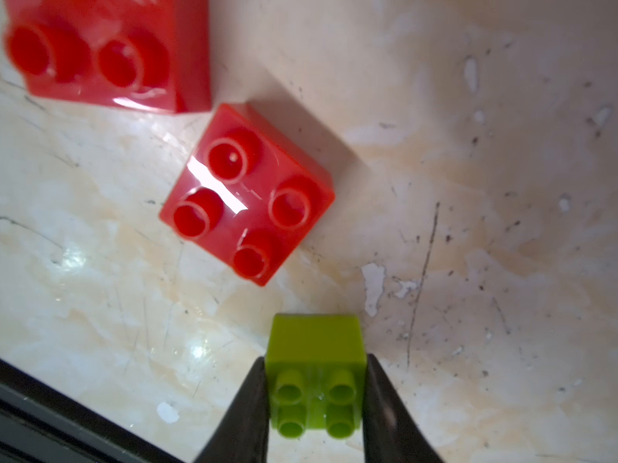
the point at (225,438) observed depth = 2.5 in
the point at (391,352) depth (from camera) = 4.1 in
Distance (the point at (135,52), the point at (391,220)) = 2.9 in
the point at (517,267) range from camera = 3.4 in
straight-line distance the point at (540,252) to the point at (225,438) = 4.2 in
distance camera to the point at (540,252) = 3.3 in
